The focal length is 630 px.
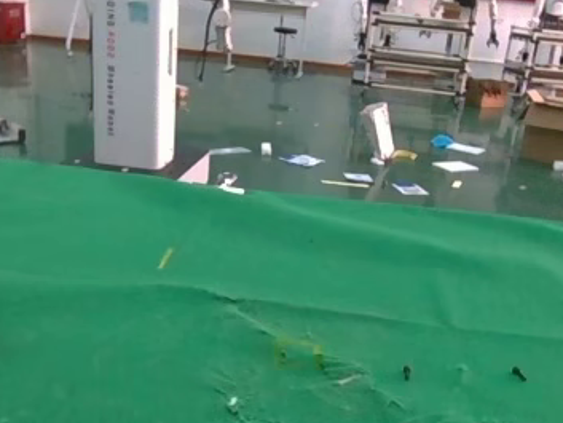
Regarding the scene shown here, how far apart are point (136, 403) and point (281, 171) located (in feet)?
10.843

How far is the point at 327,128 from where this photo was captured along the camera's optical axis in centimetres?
488.0

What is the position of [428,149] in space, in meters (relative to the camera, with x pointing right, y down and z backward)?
(1.066, -0.448, -4.557)

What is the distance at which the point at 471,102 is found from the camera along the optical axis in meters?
6.197

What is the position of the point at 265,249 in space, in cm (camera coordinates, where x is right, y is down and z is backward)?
(-1.7, 4.2, -67.6)

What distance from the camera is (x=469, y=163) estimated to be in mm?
4248

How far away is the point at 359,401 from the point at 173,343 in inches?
5.91

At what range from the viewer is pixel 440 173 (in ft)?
13.075

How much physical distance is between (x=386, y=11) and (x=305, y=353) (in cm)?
688.3

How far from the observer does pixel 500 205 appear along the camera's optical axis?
3433 millimetres

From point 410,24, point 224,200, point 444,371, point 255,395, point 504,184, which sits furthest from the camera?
point 410,24

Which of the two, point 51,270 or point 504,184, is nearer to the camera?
point 51,270

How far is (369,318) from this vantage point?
554mm

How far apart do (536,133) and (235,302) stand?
448.2cm

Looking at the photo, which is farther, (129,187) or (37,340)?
(129,187)

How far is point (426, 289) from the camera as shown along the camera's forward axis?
62.1 cm

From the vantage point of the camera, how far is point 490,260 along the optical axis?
702 millimetres

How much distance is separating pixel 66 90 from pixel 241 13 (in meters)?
2.690

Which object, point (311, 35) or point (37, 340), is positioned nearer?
point (37, 340)

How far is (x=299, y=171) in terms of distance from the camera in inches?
146.43

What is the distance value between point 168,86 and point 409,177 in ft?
5.763

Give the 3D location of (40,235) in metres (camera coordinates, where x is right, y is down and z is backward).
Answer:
(-0.250, 0.025, -0.651)

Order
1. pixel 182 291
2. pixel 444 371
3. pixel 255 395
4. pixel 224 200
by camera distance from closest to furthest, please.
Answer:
pixel 255 395, pixel 444 371, pixel 182 291, pixel 224 200
